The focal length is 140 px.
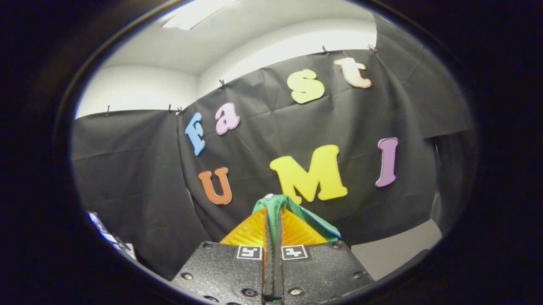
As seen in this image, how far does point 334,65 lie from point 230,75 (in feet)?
4.43

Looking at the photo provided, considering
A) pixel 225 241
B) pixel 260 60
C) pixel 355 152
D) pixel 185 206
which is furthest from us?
pixel 260 60

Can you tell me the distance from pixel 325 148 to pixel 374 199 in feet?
1.33

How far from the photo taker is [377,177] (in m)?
0.51

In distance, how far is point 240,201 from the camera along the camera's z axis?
29.72 inches

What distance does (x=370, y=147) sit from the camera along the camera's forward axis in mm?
516

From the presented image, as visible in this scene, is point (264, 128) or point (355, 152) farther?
point (264, 128)

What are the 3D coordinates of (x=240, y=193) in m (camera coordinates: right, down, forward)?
(-0.204, 0.266, 0.750)

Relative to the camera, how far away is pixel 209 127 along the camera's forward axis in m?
0.81

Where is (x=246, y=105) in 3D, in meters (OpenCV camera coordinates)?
(-0.160, -0.311, 0.711)

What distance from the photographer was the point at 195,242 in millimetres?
690

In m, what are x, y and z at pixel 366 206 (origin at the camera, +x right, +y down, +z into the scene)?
(0.462, 0.306, 0.529)

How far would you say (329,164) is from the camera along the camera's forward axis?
0.58 meters

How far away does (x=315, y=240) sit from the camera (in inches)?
3.12

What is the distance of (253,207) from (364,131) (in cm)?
74.5

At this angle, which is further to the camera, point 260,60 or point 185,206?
point 260,60

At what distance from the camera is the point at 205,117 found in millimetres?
825

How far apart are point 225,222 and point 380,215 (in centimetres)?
100.0

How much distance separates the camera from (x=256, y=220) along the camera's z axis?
112 mm

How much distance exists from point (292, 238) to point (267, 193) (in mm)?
630

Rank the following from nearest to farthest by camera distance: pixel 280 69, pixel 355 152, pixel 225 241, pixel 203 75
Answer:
pixel 225 241 → pixel 355 152 → pixel 280 69 → pixel 203 75

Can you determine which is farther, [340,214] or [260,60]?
[260,60]

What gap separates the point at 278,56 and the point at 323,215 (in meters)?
1.71
